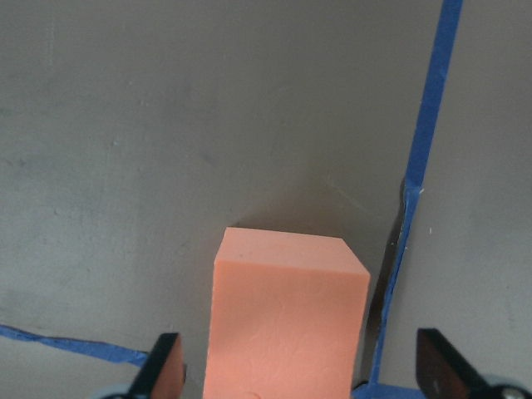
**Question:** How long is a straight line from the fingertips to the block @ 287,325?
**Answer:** The fingertips are 0.6 in from the block @ 287,325.

